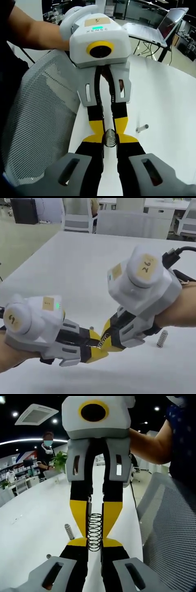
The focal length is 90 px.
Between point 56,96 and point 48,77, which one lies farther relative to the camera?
point 56,96

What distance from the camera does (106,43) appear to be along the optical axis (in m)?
0.07

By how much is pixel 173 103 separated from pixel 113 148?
0.996ft

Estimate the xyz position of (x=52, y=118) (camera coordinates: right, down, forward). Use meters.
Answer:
(-0.130, 0.057, 0.220)

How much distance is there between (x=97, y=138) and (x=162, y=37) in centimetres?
51.0

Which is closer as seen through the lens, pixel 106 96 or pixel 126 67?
pixel 126 67

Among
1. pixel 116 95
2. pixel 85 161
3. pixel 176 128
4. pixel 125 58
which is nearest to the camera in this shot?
pixel 85 161

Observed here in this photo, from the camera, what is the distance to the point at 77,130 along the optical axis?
0.24 m

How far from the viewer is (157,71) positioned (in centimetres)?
36.2

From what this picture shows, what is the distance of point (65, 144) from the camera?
0.25m

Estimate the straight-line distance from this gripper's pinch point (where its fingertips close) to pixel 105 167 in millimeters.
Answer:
137

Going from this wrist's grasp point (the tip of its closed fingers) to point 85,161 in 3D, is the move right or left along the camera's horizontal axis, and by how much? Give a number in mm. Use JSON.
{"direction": "left", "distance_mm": 28}

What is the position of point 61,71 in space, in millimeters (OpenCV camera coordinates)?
(-113, -80, 238)

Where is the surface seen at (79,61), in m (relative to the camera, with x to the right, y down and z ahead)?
(-0.023, -0.044, 0.099)

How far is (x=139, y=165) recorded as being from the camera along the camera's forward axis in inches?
1.67

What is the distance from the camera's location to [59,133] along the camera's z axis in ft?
0.77

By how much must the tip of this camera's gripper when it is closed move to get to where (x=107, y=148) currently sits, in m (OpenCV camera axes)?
(0.005, 0.078, 0.082)

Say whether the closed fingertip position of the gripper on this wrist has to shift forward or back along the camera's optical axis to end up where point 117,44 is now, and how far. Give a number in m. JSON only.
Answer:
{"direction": "back", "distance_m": 0.055}

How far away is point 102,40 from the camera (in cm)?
6.4

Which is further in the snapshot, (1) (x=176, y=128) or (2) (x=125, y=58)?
(1) (x=176, y=128)

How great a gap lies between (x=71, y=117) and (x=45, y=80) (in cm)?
16.1

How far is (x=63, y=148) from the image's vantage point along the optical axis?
230mm

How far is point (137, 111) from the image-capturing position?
0.852ft

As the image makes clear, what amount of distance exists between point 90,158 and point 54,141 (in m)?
0.21

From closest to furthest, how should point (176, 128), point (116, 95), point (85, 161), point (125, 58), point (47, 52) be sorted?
point (85, 161) → point (125, 58) → point (116, 95) → point (47, 52) → point (176, 128)

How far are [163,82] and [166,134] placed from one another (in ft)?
0.81

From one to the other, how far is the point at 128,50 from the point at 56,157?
0.996ft
